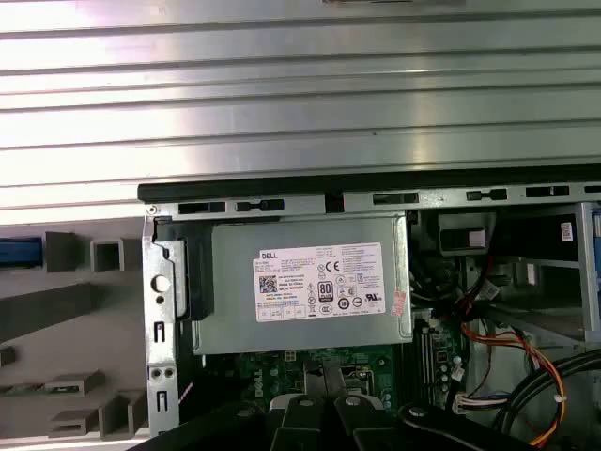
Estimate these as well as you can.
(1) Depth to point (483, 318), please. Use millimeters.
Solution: Looks like 331 millimeters.
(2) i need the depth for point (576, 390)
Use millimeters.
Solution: Estimated at 374 millimeters.
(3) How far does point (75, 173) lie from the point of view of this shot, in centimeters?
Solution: Point (75, 173) sits about 37.7 centimeters away.
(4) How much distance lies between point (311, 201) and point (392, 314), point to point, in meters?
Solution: Looks like 0.083 meters.
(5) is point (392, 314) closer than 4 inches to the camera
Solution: nope
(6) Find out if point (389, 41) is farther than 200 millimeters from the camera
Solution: yep
